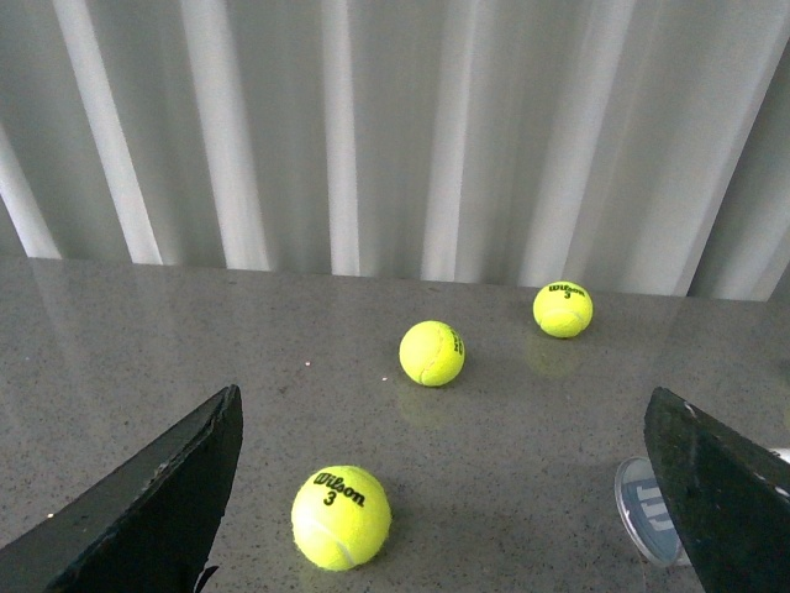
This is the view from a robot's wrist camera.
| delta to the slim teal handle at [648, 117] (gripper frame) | not in the image |
